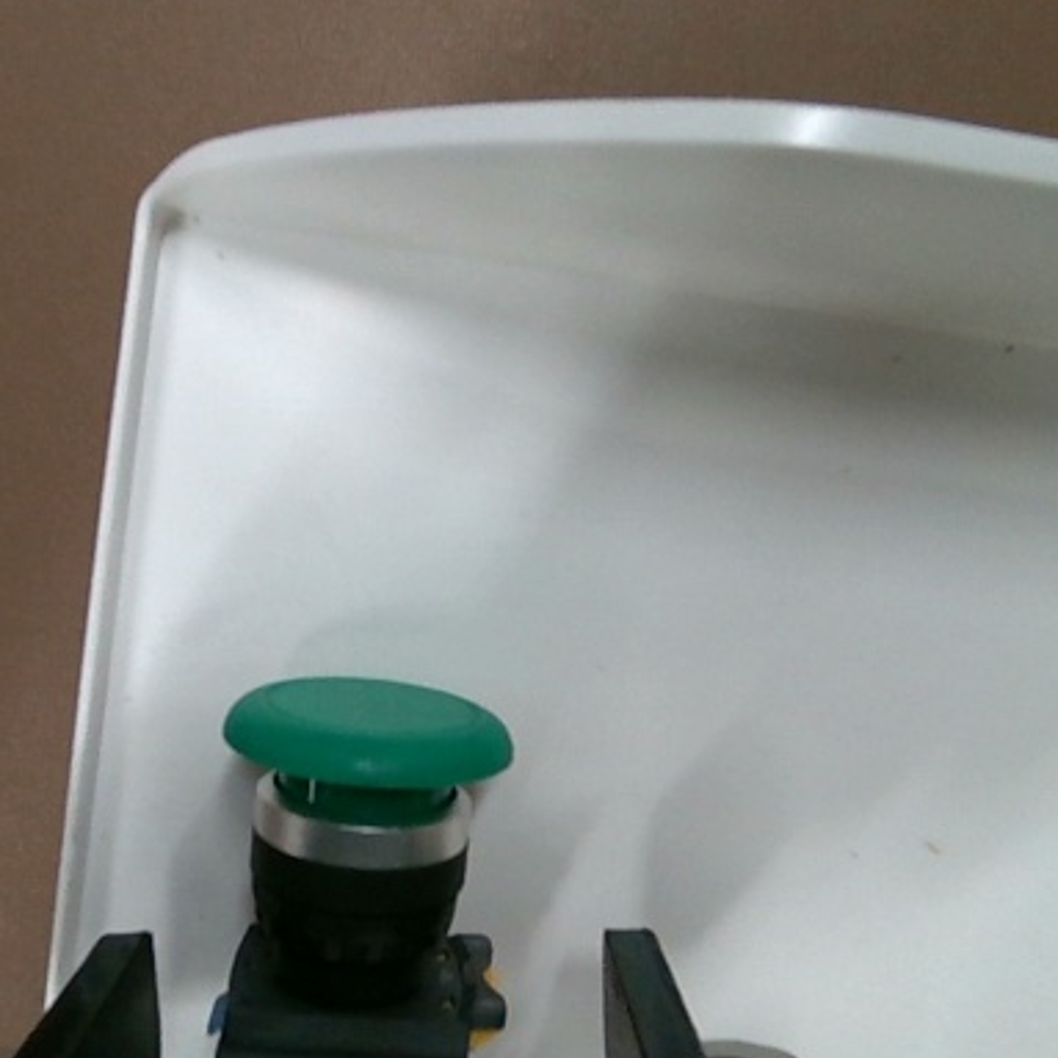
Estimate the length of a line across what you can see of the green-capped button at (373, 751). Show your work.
Actual span ≈ 3.6 cm
Endpoints: (226, 742), (510, 760)
Span in the image = √((510 - 226)² + (760 - 742)²) = 285 px
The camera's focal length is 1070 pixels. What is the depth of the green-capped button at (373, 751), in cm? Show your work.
Depth = focal length × actual span / span in the image = 1070 × 3.6 / 285 = 13.5 cm
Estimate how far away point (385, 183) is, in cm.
13.2
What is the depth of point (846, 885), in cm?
16.7
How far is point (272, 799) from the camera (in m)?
0.133
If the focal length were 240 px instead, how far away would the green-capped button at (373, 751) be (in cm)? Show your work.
Depth = focal length × actual span / span in the image = 240 × 3.6 / 285 = 3.0 cm
